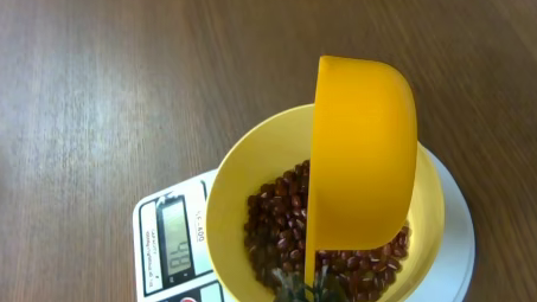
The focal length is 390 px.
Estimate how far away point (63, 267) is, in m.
0.289
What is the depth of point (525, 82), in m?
0.303
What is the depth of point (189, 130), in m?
0.330
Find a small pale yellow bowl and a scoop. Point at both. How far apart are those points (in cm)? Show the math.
Small pale yellow bowl: at (270, 148), depth ~ 22.6 cm
Scoop: at (363, 156), depth ~ 10.1 cm
Difference across the image ~ 3.9 cm
Depth difference = 22.6 - 10.1 = 12.5 cm
Total distance = sqrt(difference across the image**2 + depth difference**2) = sqrt(3.9**2 + 12.5**2) = 13.1 cm
